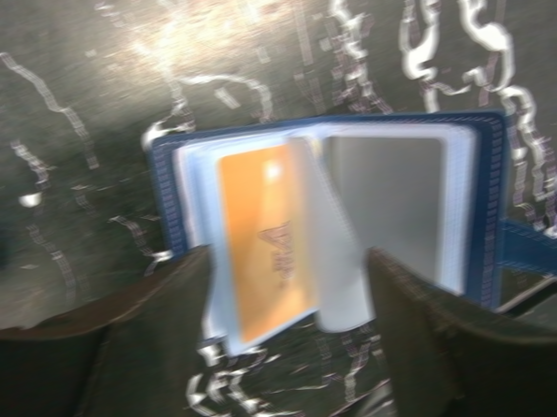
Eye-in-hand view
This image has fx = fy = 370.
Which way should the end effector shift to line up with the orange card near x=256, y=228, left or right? left
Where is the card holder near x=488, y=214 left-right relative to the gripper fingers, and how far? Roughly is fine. 8 cm right
